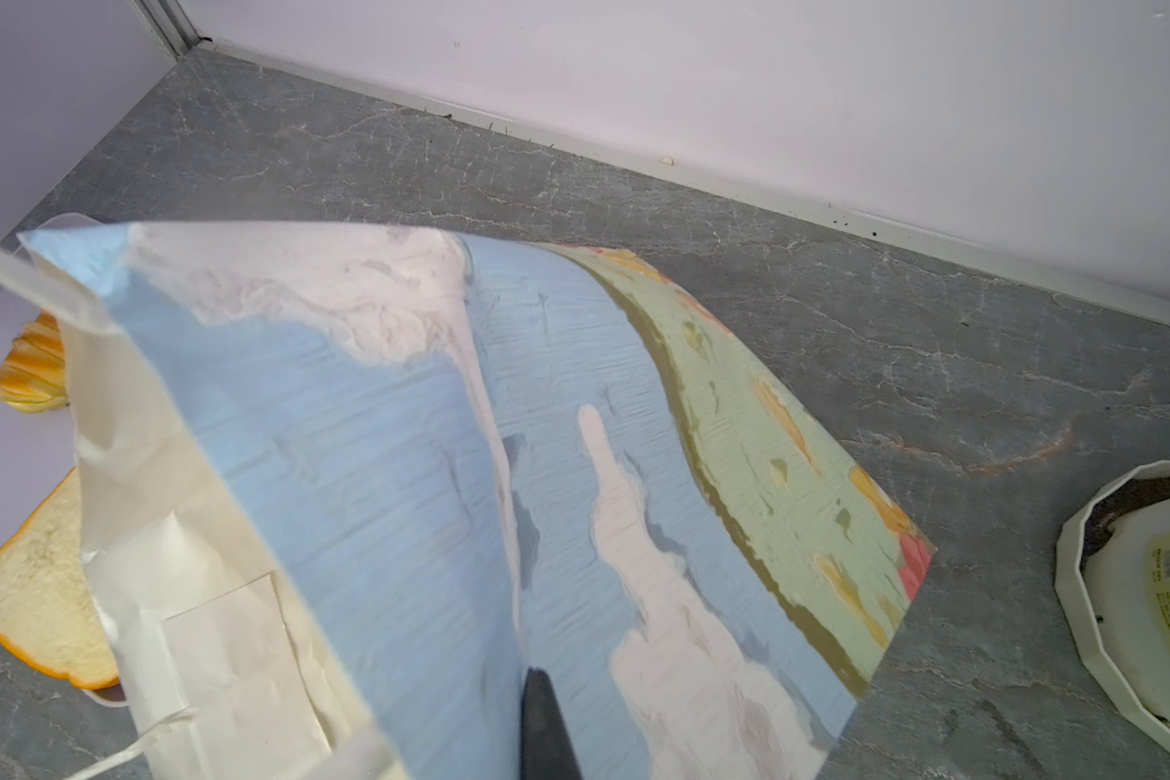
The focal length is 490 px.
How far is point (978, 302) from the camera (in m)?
0.350
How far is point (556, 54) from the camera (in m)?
0.416
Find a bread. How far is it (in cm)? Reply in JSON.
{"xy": [35, 365], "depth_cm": 37.0}
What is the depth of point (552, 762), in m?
0.065
